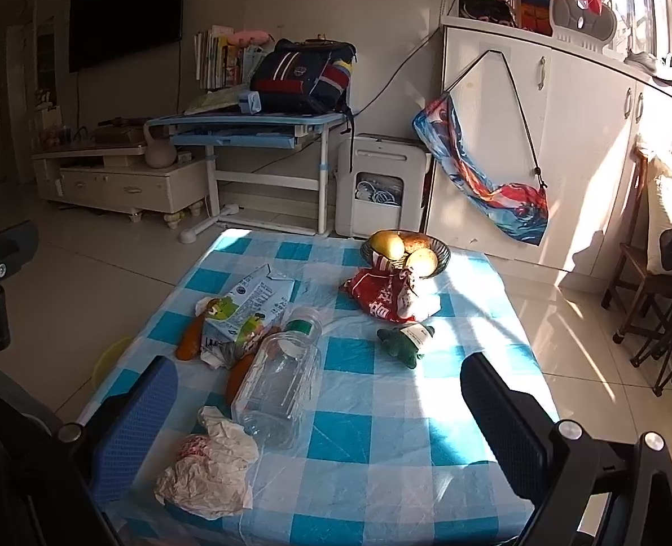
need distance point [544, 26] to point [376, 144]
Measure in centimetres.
105.0

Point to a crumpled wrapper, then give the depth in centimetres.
[211, 471], 21.5 cm

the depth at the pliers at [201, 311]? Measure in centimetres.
Not in view.

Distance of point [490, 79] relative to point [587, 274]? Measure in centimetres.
92.1

